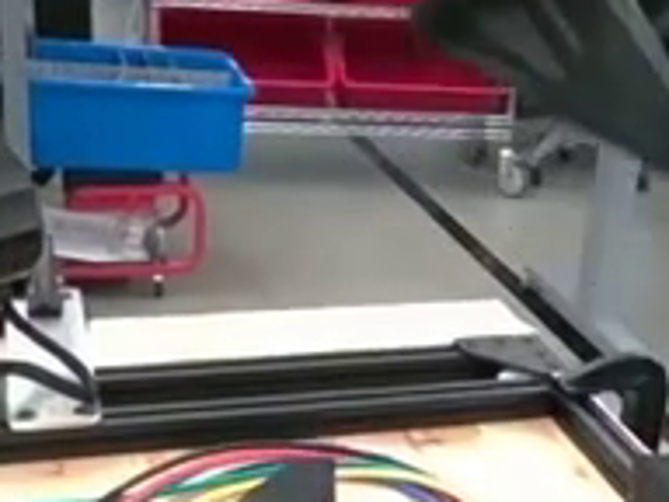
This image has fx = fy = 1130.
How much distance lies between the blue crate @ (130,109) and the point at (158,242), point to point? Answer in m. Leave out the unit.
0.35

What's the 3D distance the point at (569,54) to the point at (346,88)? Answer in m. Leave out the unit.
3.41

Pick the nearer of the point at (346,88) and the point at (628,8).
point at (628,8)

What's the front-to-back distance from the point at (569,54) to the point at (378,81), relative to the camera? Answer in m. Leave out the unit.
3.41

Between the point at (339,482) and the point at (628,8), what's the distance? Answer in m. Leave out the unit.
0.41

